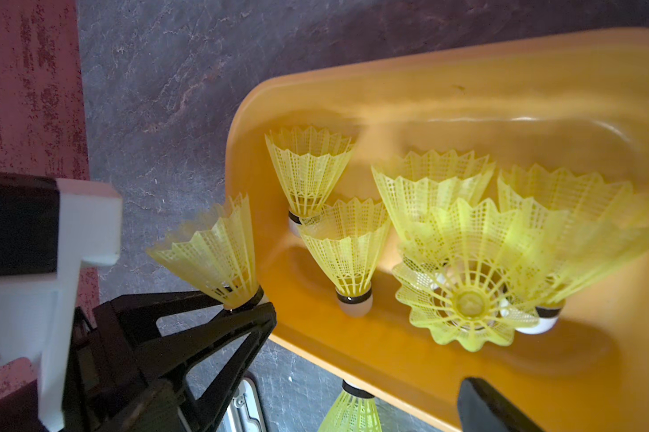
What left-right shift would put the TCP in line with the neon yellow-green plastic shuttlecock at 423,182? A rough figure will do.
Right by 5 cm
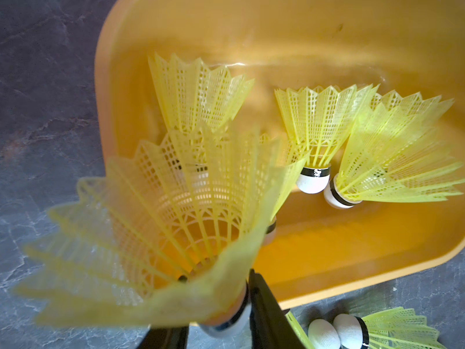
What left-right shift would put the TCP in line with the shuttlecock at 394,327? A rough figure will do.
Right by 16 cm
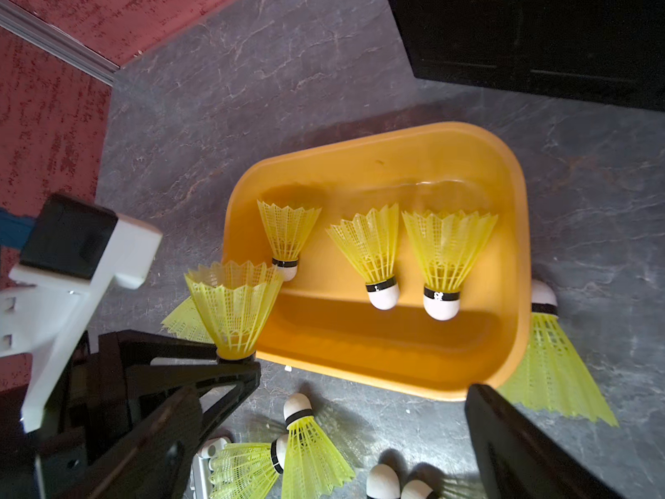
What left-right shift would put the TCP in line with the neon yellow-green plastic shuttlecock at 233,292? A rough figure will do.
Left by 6 cm
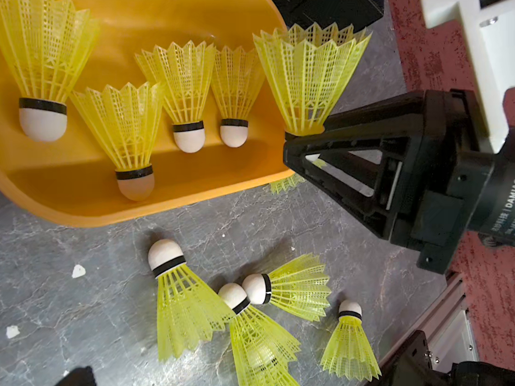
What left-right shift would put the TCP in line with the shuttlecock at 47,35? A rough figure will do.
Left by 12 cm
